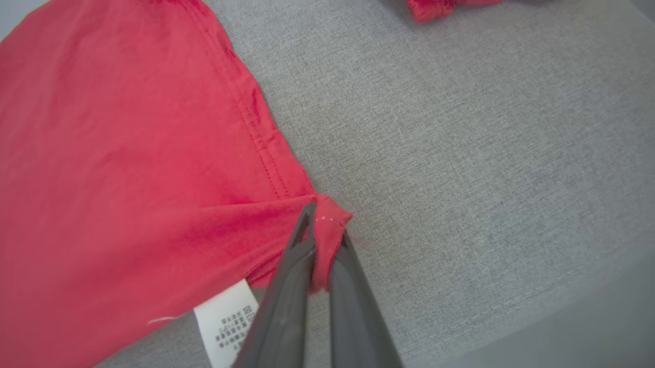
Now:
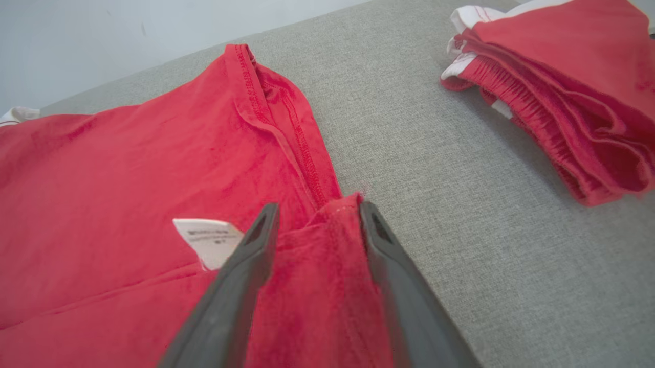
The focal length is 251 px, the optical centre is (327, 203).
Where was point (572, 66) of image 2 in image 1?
out of view
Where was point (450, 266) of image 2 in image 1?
[312, 90]
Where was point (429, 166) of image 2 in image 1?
[301, 20]
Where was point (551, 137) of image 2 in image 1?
out of view
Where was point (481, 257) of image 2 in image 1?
[336, 79]
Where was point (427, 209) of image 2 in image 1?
[297, 52]
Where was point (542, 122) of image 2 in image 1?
out of view
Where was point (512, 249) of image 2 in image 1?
[361, 69]
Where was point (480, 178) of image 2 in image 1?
[342, 21]
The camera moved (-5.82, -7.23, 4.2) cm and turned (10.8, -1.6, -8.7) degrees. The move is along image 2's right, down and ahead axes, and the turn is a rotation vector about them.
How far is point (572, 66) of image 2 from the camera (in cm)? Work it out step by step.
Match in image 1: out of view, so can't triangulate
Estimated depth ≈ 11.2 cm
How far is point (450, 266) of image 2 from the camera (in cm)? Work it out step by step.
Match in image 1: (312, 90)
Lens distortion: small
With the camera's turn undone = (312, 90) rotated by (-10.8, 1.6, 8.7) degrees = (332, 143)
Parallax in y = 143 - 266 = -123 px
Pixels from centre = 143 - 203 = -60 px
Depth = (focal length × move down - pixels from centre × move ahead) / parallax = (251 × (-7.23) - (-60) × 4.2) / (-123) = (-1814.73 - (-252)) / (-123) = -1562.73 / (-123) = 12.7 cm
